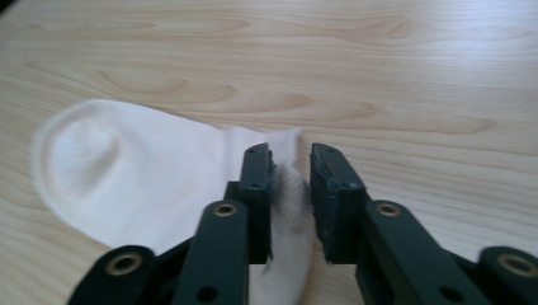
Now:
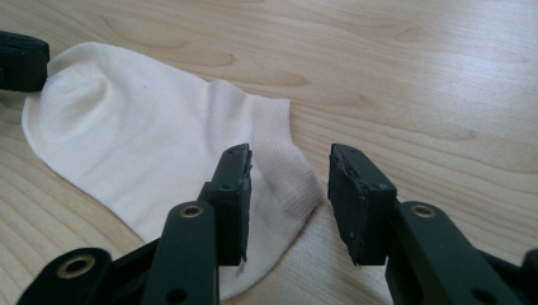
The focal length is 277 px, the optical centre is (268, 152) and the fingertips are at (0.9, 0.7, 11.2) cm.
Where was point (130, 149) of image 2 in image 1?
[156, 203]
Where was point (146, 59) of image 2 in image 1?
[155, 112]
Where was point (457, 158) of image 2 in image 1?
[478, 151]
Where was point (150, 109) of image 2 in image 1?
[169, 162]
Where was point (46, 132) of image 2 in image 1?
[69, 196]
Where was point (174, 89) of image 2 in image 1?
[189, 140]
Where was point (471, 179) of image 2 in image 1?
[497, 172]
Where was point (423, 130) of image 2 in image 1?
[436, 128]
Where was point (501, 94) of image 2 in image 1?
[511, 74]
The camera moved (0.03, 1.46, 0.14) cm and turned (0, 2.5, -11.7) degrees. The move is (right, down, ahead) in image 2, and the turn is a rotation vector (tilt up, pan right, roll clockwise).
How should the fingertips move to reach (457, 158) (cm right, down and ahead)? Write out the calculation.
Same point in image 1: (478, 151)
Lens distortion: small
Corrected for the turn = (478, 151) rotated by (0, -2.5, 11.7) degrees = (456, 191)
Disparity in y = 191 - 158 = 33 px
Pixels from centre = 191 - 152 = 39 px
Depth = (focal length · move down - pixels from centre · move ahead) / disparity = (277 · 1.46 - 39 · 0.14) / 33 = (404.42 - 5.46) / 33 = 398.96 / 33 = 12.1 cm
Right of the camera = (x - centre x) · depth / focal length = (457 - 268) · 12.1 / 277 = 8.3 cm
Down from the camera = (y - centre y) · depth / focal length = (158 - 152) · 12.1 / 277 = 0.3 cm
From the fingertips = (right, down, depth) - fingertips = (8.3, 0.3, 12.1) - (0.9, 0.7, 11.2) = (7.4, -0.4, 0.9) cm
Between the fingers? no
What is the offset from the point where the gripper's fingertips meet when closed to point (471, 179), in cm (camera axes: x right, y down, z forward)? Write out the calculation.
Same point in image 1: (497, 172)
Lens distortion: small
Corrected for the turn = (497, 172) rotated by (0, -2.5, 11.7) degrees = (469, 215)
Disparity in y = 215 - 179 = 36 px
Pixels from centre = 215 - 152 = 63 px
Depth = (focal length · move down - pixels from centre · move ahead) / disparity = (277 · 1.46 - 63 · 0.14) / 36 = (404.42 - 8.82) / 36 = 395.6 / 36 = 11.0 cm
Right of the camera = (x - centre x) · depth / focal length = (471 - 268) · 11.0 / 277 = 8.1 cm
Down from the camera = (y - centre y) · depth / focal length = (179 - 152) · 11.0 / 277 = 1.1 cm
From the fingertips = (right, down, depth) - fingertips = (8.1, 1.1, 11.0) - (0.9, 0.7, 11.2) = (7.2, 0.4, -0.2) cm
Between the fingers? no
